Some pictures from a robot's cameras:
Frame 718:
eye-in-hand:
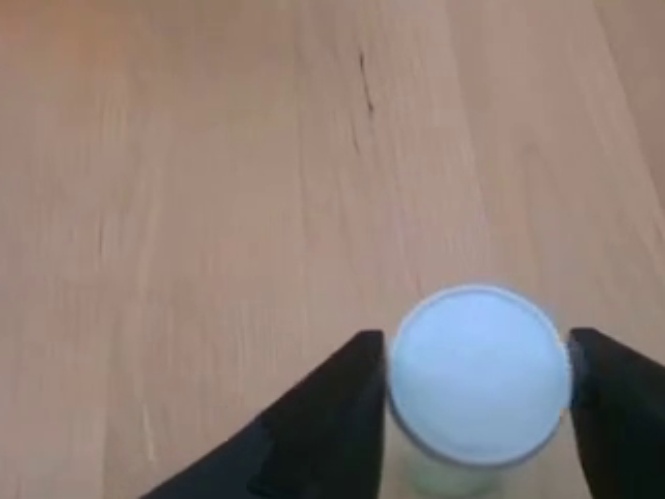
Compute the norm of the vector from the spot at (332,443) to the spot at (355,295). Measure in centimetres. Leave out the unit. 9.6
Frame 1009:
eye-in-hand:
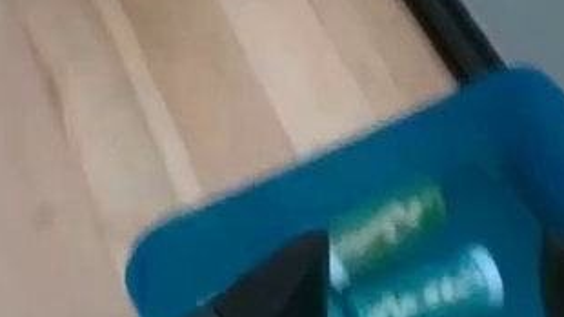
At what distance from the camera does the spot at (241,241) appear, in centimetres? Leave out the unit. 23.1
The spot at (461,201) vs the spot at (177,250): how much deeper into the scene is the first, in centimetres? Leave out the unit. 7.1
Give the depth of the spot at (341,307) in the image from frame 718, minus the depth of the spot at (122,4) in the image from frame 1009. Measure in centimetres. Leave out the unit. -16.3
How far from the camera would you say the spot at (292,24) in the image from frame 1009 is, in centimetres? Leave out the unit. 33.2
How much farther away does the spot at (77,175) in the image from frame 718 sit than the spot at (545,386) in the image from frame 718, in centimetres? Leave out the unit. 9.9
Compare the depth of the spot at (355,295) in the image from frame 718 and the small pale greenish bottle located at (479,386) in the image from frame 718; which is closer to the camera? small pale greenish bottle located at (479,386) in the image from frame 718
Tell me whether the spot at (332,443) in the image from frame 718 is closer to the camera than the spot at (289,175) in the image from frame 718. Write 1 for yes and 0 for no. 1
